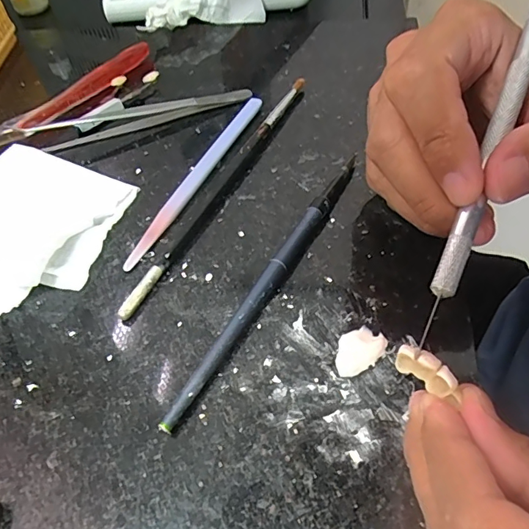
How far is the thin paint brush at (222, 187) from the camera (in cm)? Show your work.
Edge pixels: (304, 82), (121, 322)
Actual size across the line of sight ≈ 16.0 cm
Size in pixels = sqrt((304 - 121)^2 + (322 - 82)^2) = 302 px
Focal length ≈ 450 px
Depth = focal length * actual size / size in pixels = 450 * 16.0 / 302 = 23.8 cm
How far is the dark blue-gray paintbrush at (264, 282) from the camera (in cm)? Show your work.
Edge pixels: (356, 159), (161, 431)
Actual size across the line of sight ≈ 14.9 cm
Size in pixels = sqrt((356 - 161)^2 + (431 - 159)^2) = 335 px
Depth = focal length * actual size / size in pixels = 450 * 14.9 / 335 = 20.0 cm
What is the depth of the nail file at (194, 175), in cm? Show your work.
Edge pixels: (257, 98), (124, 272)
Actual size across the line of sight ≈ 12.0 cm
Size in pixels = sqrt((257 - 124)^2 + (272 - 98)^2) = 219 px
Depth = focal length * actual size / size in pixels = 450 * 12.0 / 219 = 24.7 cm
